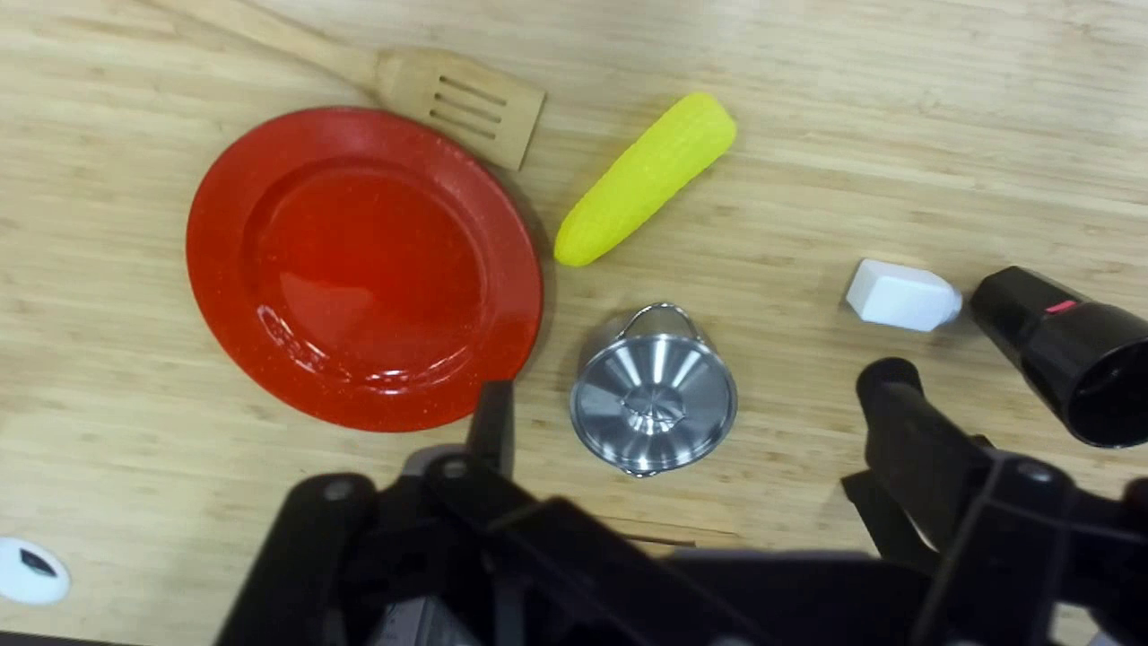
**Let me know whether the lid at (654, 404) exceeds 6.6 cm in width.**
yes

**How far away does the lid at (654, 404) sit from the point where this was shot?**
The z-distance from the camera to the lid at (654, 404) is 47.6 cm.

